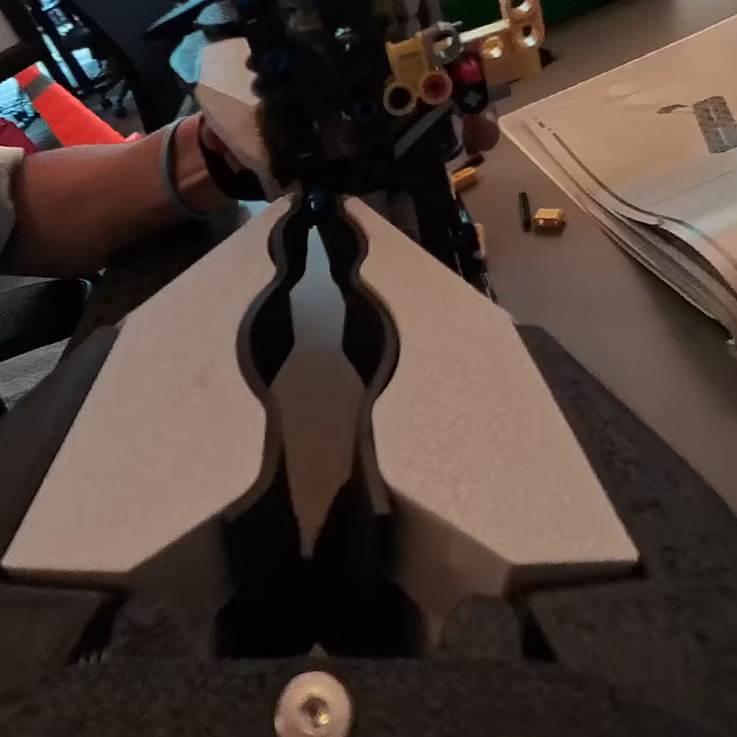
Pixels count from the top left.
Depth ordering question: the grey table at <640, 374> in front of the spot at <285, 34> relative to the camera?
No
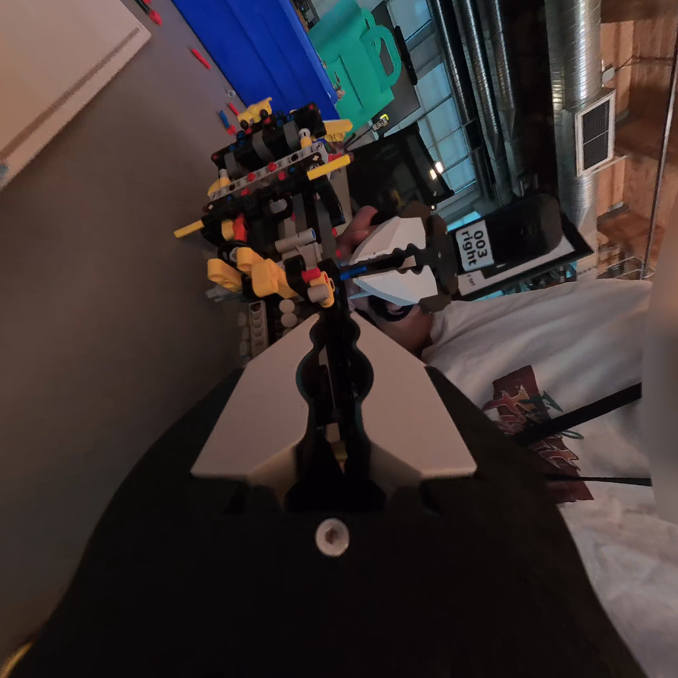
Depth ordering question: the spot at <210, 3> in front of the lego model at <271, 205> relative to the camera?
No
